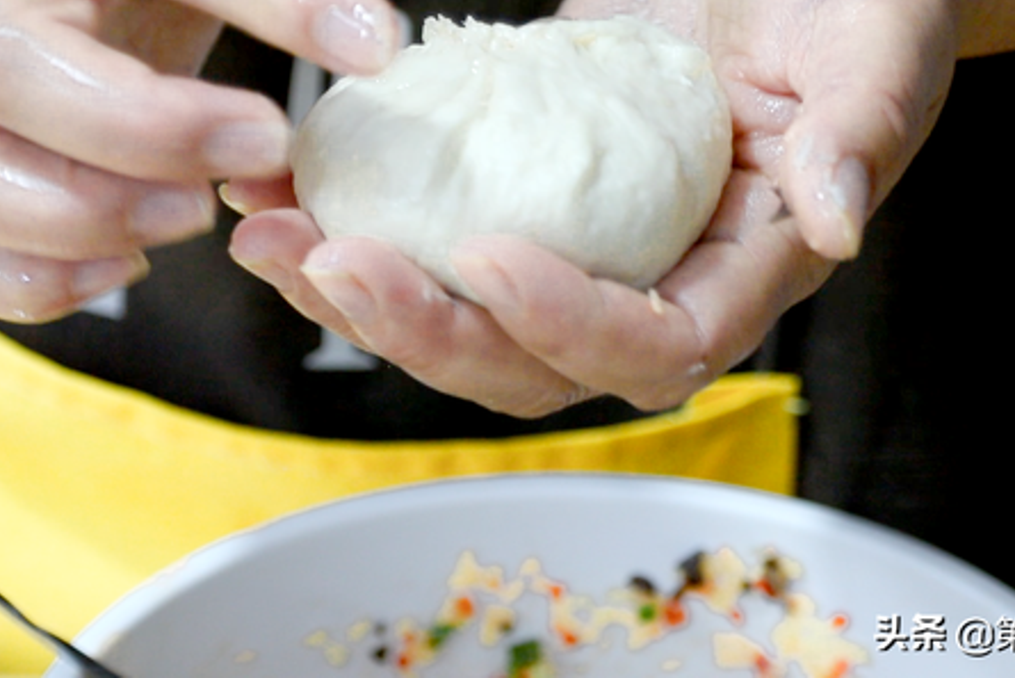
From the camera's point of view, which is nearer: the spot at pixel <776, 5> or the spot at pixel <165, 270>?
The spot at pixel <776, 5>.
Work out how far the raw bun at <525, 144> is from the camera's viewpoint. No need to be exact.
10 inches.
I'd like the distance from the camera to the spot at pixel <548, 142>. No need to be exact.
10 inches.
What's the depth to the spot at pixel <762, 99>? No need to be exact.
12 inches.
